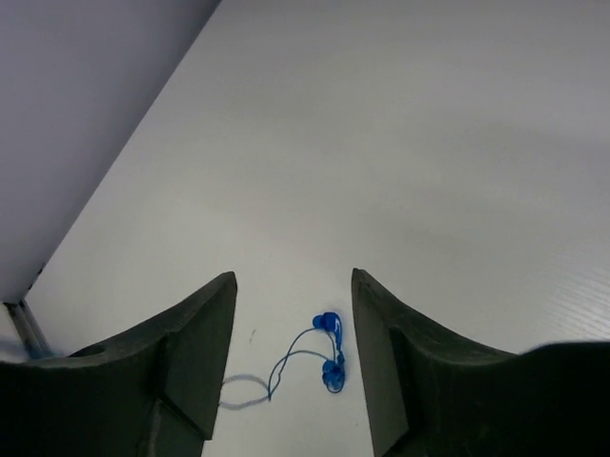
Does the spot at (51, 88) fall at a range of less than 38 in from the camera? Write 1 for yes and 0 for no.
1
Which lies at the greater depth: the spot at (86, 297) or the spot at (201, 358)?
the spot at (86, 297)
Distance of the spot at (379, 194) from the lens? Give it in inches.
approximately 13.0 in
I need to know: is the spot at (420, 181) nearer the camera than the spot at (184, 58) is? Write 1 for yes and 0 for no.
1
